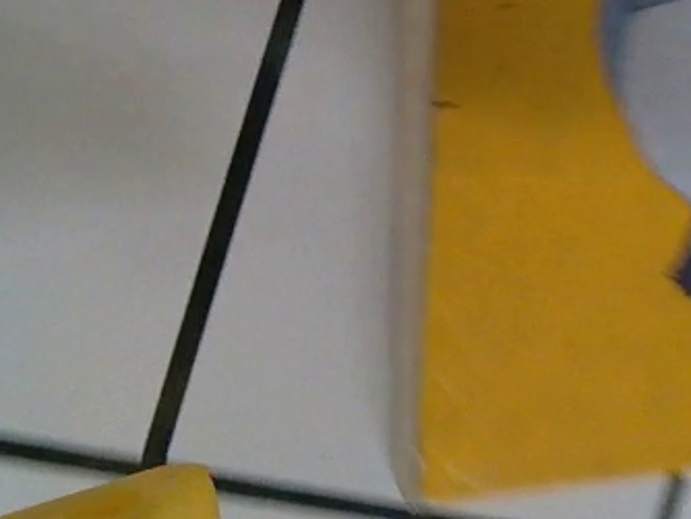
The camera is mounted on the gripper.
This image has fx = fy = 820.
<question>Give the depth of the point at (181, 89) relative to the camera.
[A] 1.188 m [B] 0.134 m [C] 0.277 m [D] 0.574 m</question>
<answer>B</answer>
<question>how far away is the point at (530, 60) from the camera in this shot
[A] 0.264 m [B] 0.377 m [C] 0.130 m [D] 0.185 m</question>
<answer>C</answer>
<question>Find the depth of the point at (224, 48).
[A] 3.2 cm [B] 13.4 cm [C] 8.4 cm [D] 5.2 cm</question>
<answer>B</answer>
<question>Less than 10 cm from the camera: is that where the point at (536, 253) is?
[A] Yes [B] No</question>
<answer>B</answer>
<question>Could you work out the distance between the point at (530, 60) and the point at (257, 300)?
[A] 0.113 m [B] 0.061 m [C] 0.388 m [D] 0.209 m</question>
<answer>B</answer>
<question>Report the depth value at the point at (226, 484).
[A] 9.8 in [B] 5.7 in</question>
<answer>B</answer>
